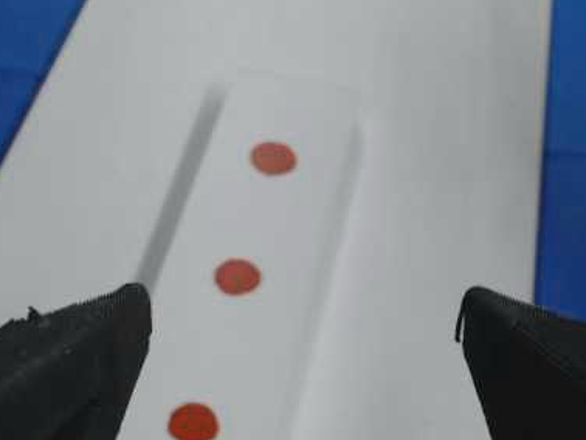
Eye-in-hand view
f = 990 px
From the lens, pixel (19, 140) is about 43.2 centimetres away.
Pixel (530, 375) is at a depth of 12.6 centimetres.
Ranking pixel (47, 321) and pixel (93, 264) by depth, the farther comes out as pixel (93, 264).
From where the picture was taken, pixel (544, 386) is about 12.0 centimetres away.
